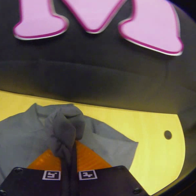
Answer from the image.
> How far off is the garment at (x=13, y=144) from whoever took this picture in cm?
24.2 cm
> Which is at less depth: point (x=60, y=89) or point (x=78, y=47)?
Point (x=78, y=47)
> How far from the camera would you say point (x=3, y=156) is in cm?
18.9 cm
> How far away from the viewer does point (x=6, y=38) sit in cm?
13.9 cm
